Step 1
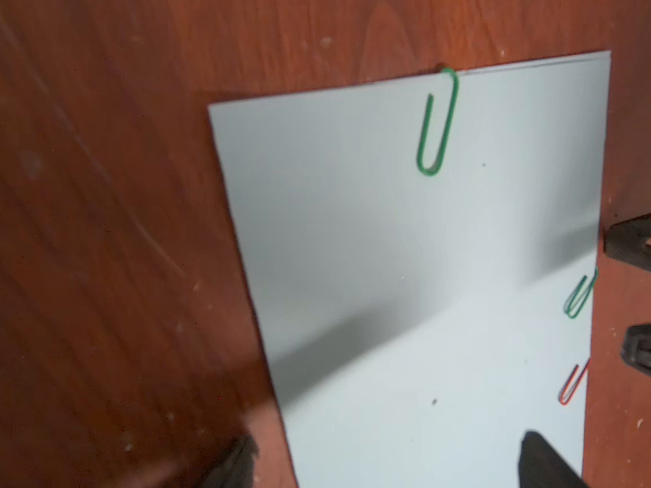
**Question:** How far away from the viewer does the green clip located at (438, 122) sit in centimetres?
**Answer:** 10.3

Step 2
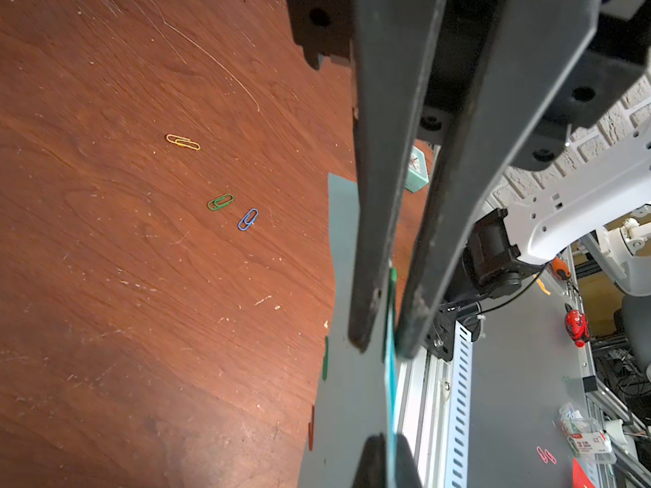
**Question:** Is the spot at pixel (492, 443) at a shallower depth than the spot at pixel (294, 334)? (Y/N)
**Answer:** N

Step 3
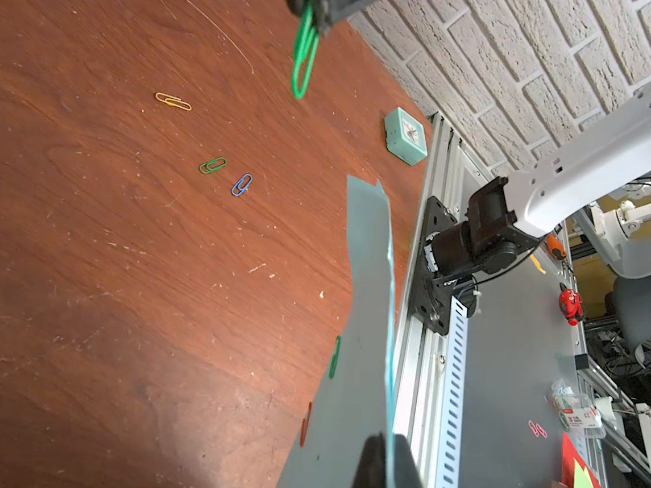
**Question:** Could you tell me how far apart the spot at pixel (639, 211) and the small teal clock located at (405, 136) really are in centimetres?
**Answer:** 102.9

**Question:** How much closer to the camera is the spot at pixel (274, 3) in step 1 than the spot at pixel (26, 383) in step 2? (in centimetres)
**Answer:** 17.0

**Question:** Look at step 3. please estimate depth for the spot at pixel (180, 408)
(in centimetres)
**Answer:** 27.8

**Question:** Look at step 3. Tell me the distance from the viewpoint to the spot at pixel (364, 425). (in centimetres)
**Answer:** 8.9

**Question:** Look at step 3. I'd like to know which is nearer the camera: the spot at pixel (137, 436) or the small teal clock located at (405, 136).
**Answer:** spot at pixel (137, 436)

